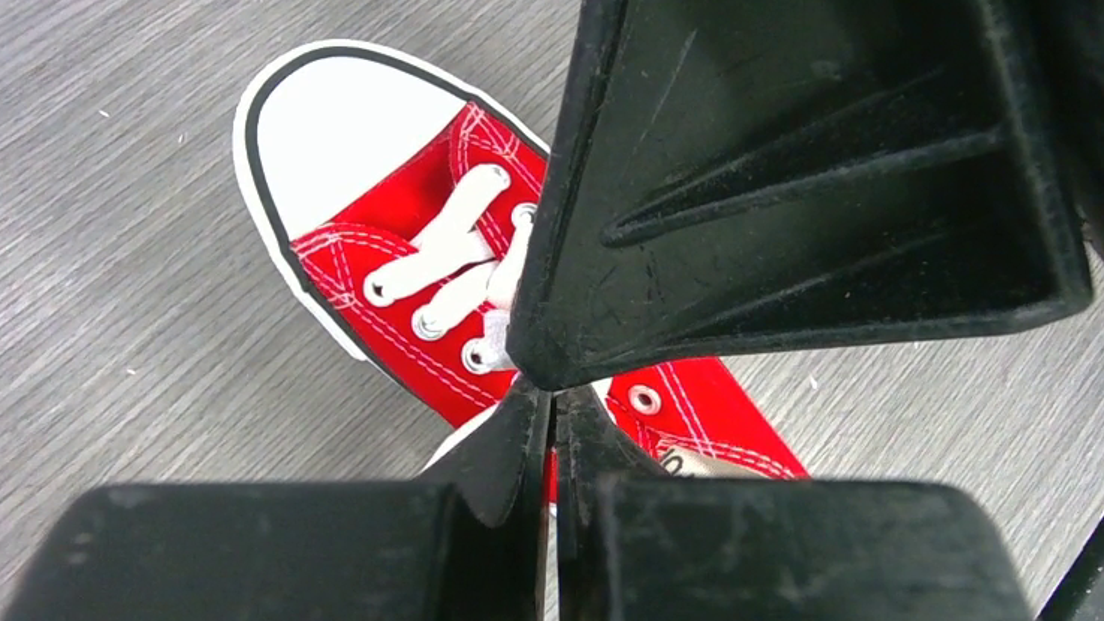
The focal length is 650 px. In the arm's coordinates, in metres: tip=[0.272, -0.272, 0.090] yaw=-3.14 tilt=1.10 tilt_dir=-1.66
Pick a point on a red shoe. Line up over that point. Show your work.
Red shoe: at (392, 166)
Where the gripper would land: (548, 383)
Error right in the image ~ -0.041 m
Error up in the image ~ 0.063 m
Image right, in the arm's axes = (cos(yaw), sin(yaw)) = (cos(-3.14), sin(-3.14)) = (-1.000, -0.002)
Image up, in the arm's axes = (-sin(yaw), cos(yaw)) = (0.002, -1.000)
Move = error right * image right + error up * image up = -0.041 * (-1.000, -0.002) + 0.063 * (0.002, -1.000) = (0.041, -0.063) m
Target = tip + move = (0.272, -0.272) + (0.041, -0.063) = (0.313, -0.335) m
Length of the move = sqrt(0.041**2 + (-0.063)**2) = 0.075 m
Lined up to begin with (within 0.02 m)? 0.075 >= 0.02, so no
